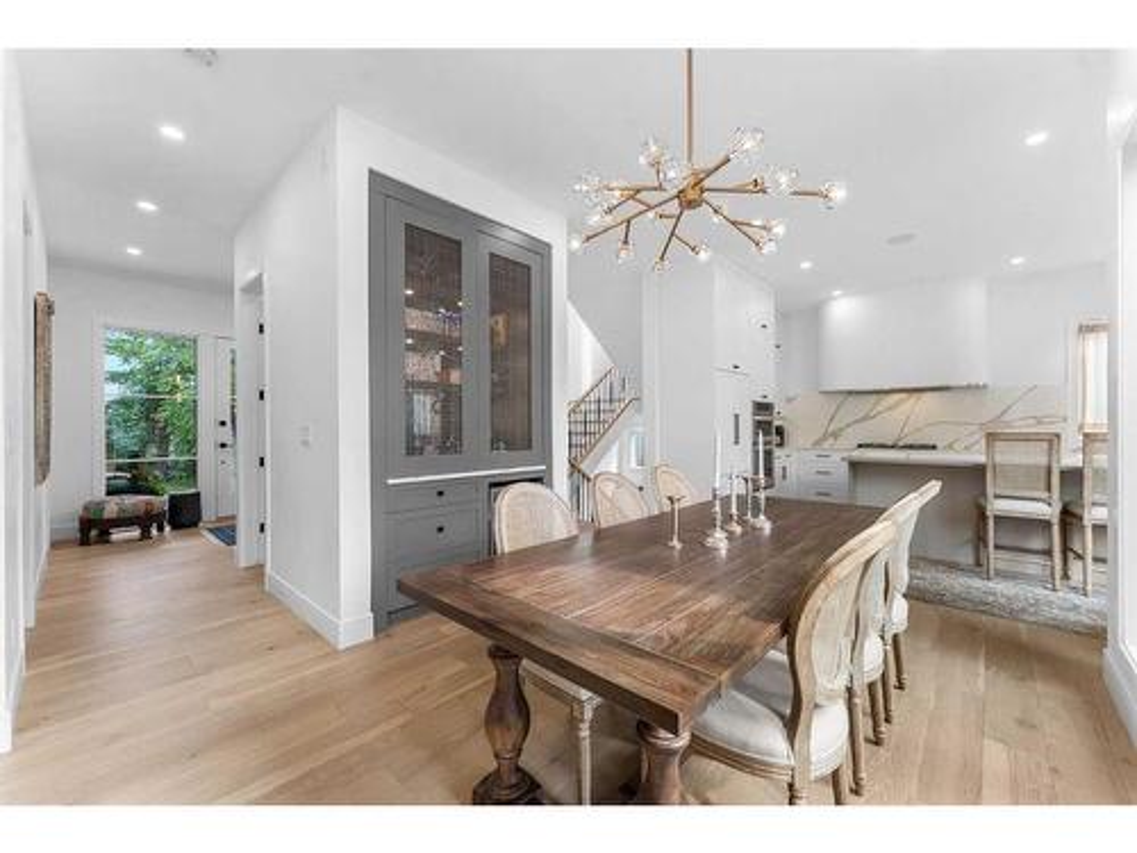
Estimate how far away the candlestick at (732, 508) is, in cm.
202.4
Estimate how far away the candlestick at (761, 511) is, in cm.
210.3
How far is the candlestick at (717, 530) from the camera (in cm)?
179.5
